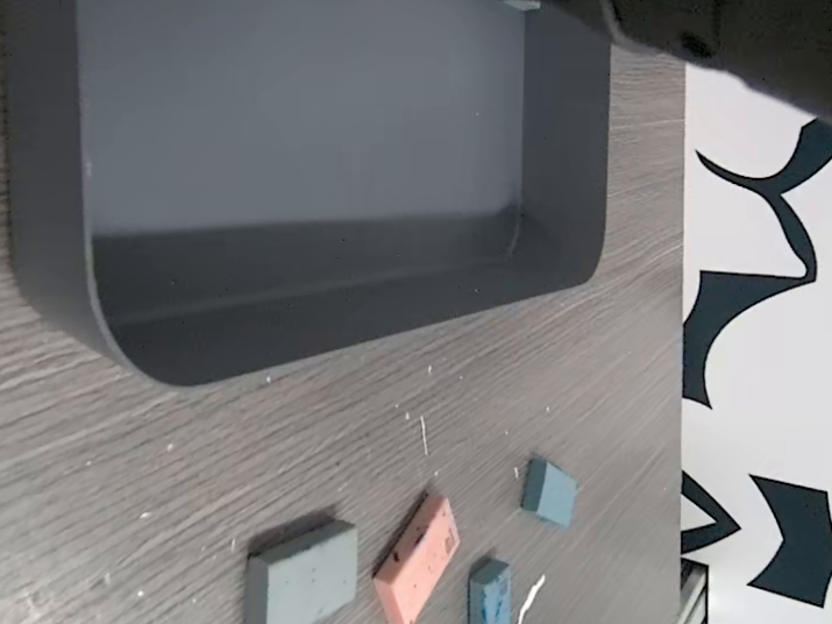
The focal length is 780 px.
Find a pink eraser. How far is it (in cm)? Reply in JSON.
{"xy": [419, 558], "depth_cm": 30.7}
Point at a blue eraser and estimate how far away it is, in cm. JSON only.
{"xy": [489, 582], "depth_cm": 36.0}
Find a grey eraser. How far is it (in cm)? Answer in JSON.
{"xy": [303, 578], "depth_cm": 25.0}
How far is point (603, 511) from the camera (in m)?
0.510
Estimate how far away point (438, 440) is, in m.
0.335
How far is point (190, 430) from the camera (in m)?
0.221
